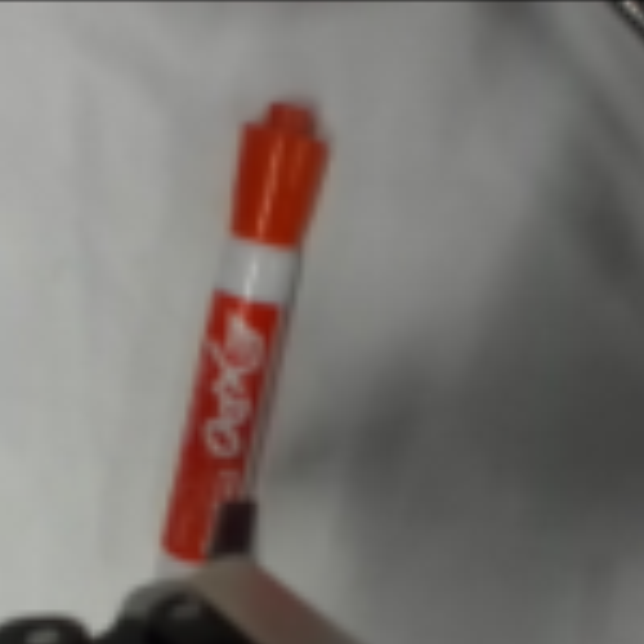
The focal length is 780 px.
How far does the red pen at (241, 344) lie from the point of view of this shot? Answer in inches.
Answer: 7 in.
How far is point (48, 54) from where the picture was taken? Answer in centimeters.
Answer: Close to 18 cm.
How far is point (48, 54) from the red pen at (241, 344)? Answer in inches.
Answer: Around 3 in.
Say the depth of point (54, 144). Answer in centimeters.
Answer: I'd estimate 18 cm.
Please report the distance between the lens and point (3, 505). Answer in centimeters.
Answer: Roughly 19 cm.
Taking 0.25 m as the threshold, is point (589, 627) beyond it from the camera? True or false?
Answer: False.
